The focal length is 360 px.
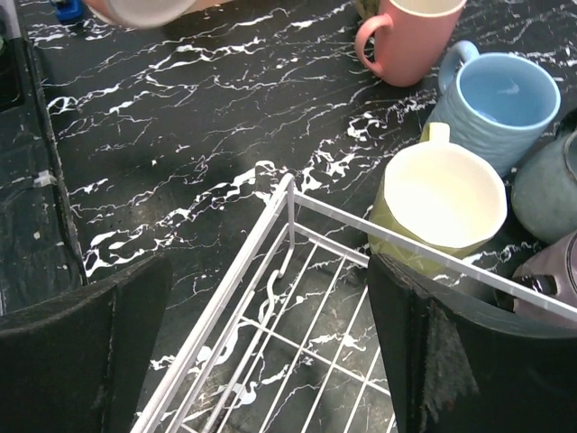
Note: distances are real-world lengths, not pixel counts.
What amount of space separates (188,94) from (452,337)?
0.423 metres

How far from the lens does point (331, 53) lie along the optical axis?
1.486 feet

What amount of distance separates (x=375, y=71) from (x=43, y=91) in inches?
16.07

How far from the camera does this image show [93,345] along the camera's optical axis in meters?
0.087

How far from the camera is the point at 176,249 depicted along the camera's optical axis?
34.8cm

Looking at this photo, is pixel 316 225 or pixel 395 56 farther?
pixel 395 56

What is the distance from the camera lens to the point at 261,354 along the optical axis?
30.6 cm

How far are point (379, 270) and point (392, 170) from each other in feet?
0.436

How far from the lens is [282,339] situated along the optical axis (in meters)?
0.311

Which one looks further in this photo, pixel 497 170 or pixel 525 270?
pixel 497 170

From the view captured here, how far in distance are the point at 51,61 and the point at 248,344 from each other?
44.6 centimetres

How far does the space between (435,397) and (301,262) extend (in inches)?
9.85

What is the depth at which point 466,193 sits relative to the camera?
239mm

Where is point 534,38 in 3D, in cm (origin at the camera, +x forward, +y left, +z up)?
(45.8, -32.0, 23.7)

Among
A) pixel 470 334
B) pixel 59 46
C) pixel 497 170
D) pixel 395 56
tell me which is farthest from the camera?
pixel 59 46

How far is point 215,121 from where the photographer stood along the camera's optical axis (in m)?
0.412

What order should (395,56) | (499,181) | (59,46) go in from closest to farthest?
(499,181) < (395,56) < (59,46)

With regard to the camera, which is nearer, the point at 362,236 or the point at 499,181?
the point at 499,181

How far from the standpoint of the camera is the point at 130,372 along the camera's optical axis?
4.27 inches

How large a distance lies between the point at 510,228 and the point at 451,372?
322 millimetres

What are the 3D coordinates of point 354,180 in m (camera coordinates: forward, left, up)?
(0.375, -0.069, 0.041)

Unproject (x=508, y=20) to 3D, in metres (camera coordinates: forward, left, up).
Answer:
(0.473, -0.295, 0.269)

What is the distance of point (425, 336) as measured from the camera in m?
0.095
